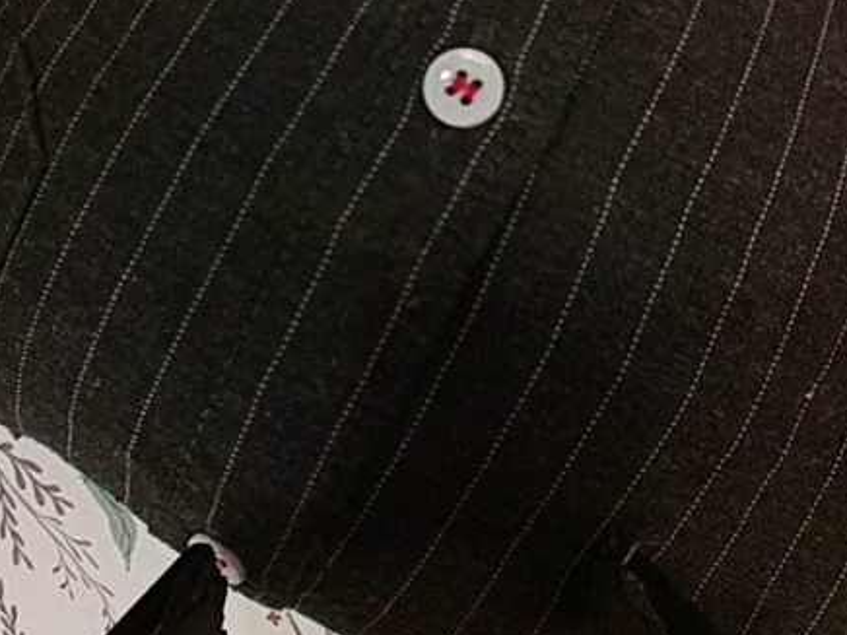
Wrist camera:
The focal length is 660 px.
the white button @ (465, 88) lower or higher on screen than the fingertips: higher
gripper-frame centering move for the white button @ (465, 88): right by 0.8 centimeters / up by 6.7 centimeters
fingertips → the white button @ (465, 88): 7.4 centimeters
